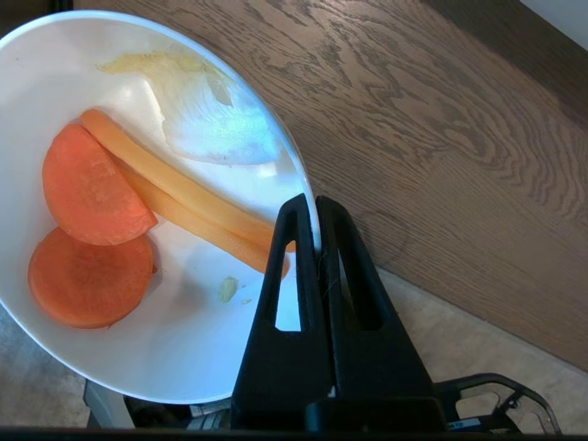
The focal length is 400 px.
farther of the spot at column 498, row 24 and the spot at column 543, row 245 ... The spot at column 543, row 245.
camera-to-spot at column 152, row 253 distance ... 0.160 m.
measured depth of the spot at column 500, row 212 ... 0.771 m.
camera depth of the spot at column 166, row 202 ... 0.141 m.
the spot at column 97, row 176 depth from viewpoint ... 0.139 m.
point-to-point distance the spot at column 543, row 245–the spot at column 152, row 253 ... 0.861 m.
